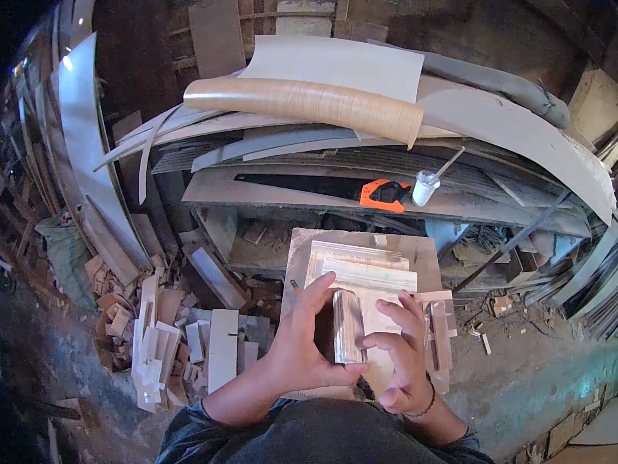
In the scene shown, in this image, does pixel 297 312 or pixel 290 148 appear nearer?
pixel 297 312

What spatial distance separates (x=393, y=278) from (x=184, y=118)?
666 millimetres

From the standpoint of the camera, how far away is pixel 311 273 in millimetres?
543

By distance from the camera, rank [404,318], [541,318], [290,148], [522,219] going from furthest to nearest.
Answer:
[541,318] > [522,219] > [290,148] > [404,318]

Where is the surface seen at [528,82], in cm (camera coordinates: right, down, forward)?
(83.6, -62.1, 48.3)

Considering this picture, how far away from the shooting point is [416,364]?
0.202m

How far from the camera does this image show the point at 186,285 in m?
1.407

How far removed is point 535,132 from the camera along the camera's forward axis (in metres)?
0.431

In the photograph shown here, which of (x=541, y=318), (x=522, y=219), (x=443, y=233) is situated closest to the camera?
(x=522, y=219)

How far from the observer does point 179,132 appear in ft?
1.643

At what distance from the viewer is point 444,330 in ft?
1.508

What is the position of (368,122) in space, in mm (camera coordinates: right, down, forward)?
(99, -191, 373)

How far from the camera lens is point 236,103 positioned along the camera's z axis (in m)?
0.432

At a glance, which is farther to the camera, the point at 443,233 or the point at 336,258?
the point at 443,233

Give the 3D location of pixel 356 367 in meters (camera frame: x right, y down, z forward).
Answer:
(0.046, 0.141, 0.215)

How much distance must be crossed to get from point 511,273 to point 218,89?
1535 mm

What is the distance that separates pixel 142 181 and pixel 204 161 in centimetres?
17.7

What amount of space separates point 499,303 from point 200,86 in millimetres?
2160

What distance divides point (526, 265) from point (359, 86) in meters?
1.265

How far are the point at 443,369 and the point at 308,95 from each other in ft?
2.103

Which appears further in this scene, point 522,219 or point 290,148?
point 522,219

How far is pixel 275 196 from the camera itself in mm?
683

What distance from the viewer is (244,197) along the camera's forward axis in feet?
2.246
